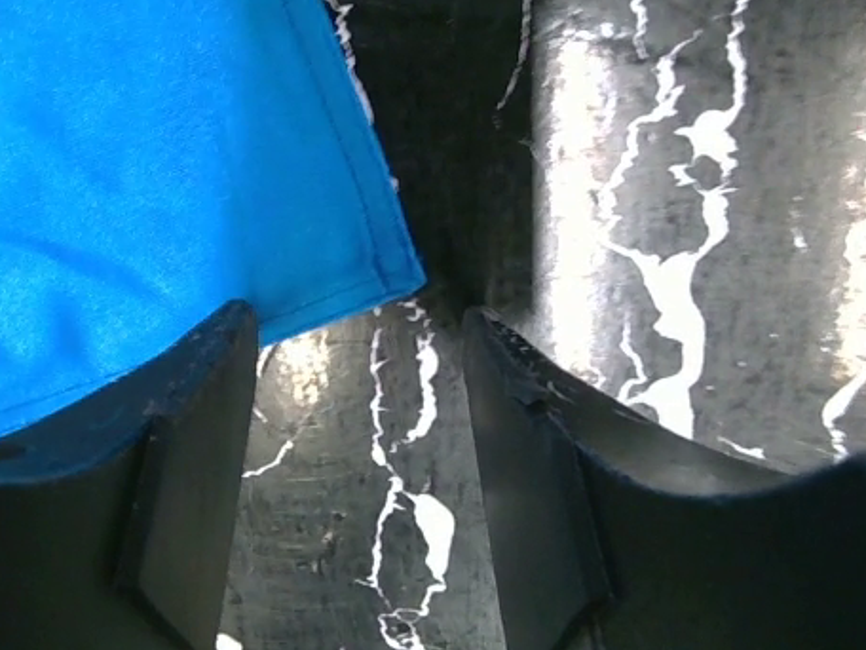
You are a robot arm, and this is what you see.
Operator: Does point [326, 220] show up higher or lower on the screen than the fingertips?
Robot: higher
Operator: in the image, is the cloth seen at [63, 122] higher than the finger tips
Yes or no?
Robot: yes
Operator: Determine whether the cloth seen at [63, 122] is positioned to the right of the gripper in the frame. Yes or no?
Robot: no
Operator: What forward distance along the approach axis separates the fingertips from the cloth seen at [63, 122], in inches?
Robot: 0.9 in
